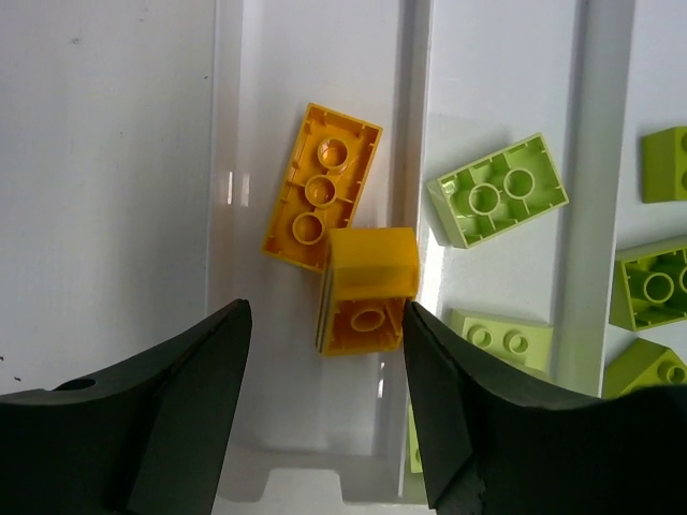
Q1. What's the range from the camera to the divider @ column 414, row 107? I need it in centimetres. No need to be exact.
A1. 19 centimetres, roughly.

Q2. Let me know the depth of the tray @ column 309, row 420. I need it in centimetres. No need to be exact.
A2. Approximately 20 centimetres.

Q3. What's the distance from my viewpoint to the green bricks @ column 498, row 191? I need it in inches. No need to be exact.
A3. Close to 7 inches.

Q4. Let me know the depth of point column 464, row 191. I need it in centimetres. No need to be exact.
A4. About 18 centimetres.

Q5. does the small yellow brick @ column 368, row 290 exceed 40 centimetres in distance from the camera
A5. no

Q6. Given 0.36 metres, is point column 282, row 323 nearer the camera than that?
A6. yes

